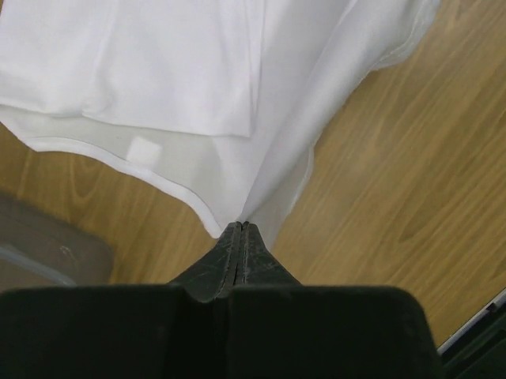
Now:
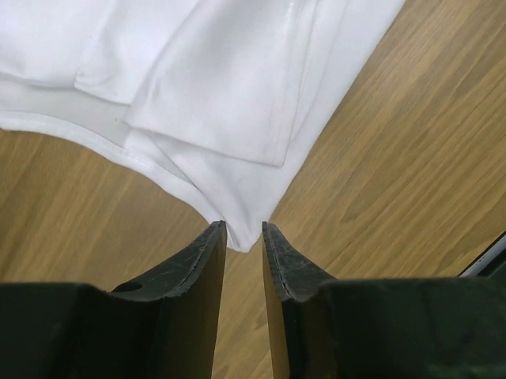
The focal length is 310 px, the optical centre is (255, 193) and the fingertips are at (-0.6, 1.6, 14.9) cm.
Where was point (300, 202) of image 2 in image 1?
[361, 228]
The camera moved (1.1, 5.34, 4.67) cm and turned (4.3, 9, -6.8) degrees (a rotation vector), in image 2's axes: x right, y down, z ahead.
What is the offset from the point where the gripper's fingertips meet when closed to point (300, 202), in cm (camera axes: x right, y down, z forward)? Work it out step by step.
Match in image 1: (361, 228)
Lens distortion: small
Without the rotation = (361, 228) rotated by (-4.3, -9, 6.8) degrees = (304, 259)
Shift in y = 259 - 202 = 57 px
Pixels from centre = 259 - 193 = 66 px
Depth = (focal length * move down - pixels from centre * move ahead) / shift = (310 * 5.34 - 66 * 4.67) / 57 = (1655.4 - 308.22) / 57 = 1347.18 / 57 = 23.6 cm
Right of the camera = (x - centre x) * depth / focal length = (300 - 255) * 23.6 / 310 = 3.4 cm
Down from the camera = (y - centre y) * depth / focal length = (202 - 193) * 23.6 / 310 = 0.7 cm
From the fingertips = (right, down, depth) - fingertips = (3.4, 0.7, 23.6) - (-0.6, 1.6, 14.9) = (4.0, -0.9, 8.7) cm
Is that point where the fingertips would close? no
